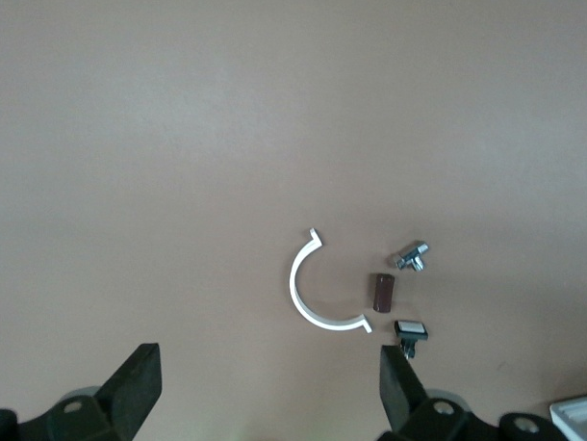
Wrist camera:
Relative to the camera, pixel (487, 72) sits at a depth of 57.3 centimeters.
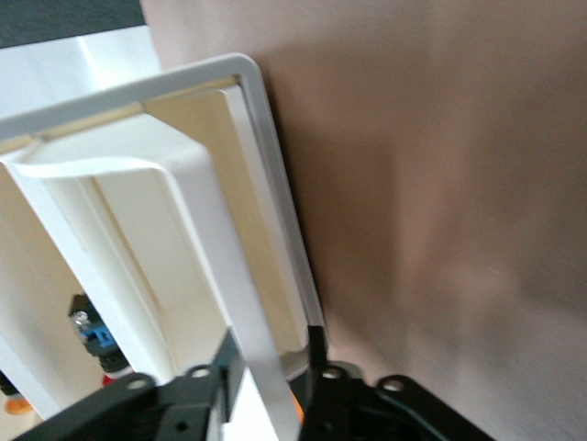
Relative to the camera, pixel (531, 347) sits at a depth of 13.4 centimeters.
